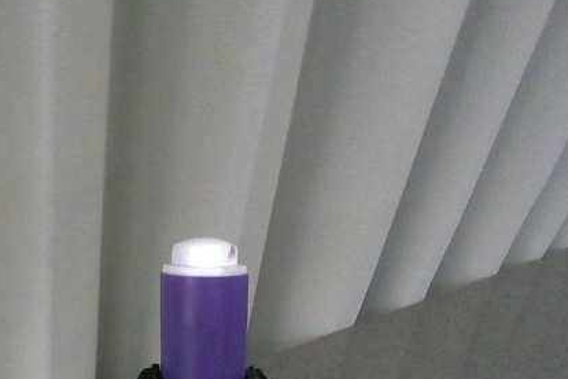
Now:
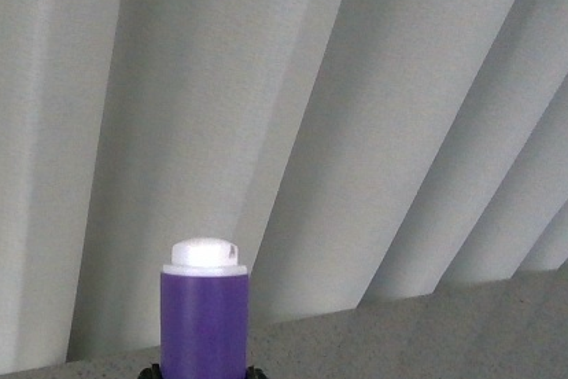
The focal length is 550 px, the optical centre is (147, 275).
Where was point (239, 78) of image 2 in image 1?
[220, 153]
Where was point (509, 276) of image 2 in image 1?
[495, 272]
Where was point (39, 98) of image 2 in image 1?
[51, 203]
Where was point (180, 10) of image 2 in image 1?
[161, 103]
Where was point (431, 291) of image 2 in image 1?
[423, 298]
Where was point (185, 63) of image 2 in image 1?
[171, 146]
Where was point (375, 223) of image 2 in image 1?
[359, 248]
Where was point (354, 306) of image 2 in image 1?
[352, 323]
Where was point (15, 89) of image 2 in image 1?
[30, 198]
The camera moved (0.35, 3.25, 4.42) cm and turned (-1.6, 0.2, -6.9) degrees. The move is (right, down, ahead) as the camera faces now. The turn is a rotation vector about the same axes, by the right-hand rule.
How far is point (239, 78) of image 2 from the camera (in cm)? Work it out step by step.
In image 1: (220, 153)
Lens distortion: small
Corrected for the turn = (220, 153) rotated by (1.6, -0.2, 6.9) degrees = (234, 147)
Disparity in y = 147 - 78 = 69 px
Pixels from centre = 147 - 275 = -128 px
Depth = (focal length * move down - pixels from centre * move ahead) / disparity = (550 * 3.25 - (-128) * 4.42) / 69 = (1787.5 - (-565.76)) / 69 = 2353.26 / 69 = 34.1 cm
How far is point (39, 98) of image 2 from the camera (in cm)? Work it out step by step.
In image 1: (51, 203)
Lens distortion: small
Corrected for the turn = (51, 203) rotated by (1.6, -0.2, 6.9) degrees = (59, 176)
Disparity in y = 176 - 98 = 78 px
Pixels from centre = 176 - 275 = -99 px
Depth = (focal length * move down - pixels from centre * move ahead) / disparity = (550 * 3.25 - (-99) * 4.42) / 78 = (1787.5 - (-437.58)) / 78 = 2225.08 / 78 = 28.5 cm
